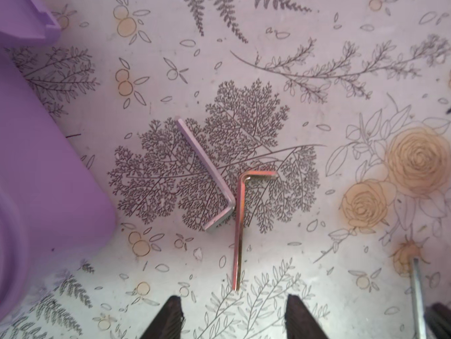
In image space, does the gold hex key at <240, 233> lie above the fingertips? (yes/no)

Yes.

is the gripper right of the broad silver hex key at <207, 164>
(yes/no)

yes

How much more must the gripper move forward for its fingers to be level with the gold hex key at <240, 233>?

That'd be 49 mm.

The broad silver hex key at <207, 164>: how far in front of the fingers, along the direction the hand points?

The broad silver hex key at <207, 164>: 66 mm.

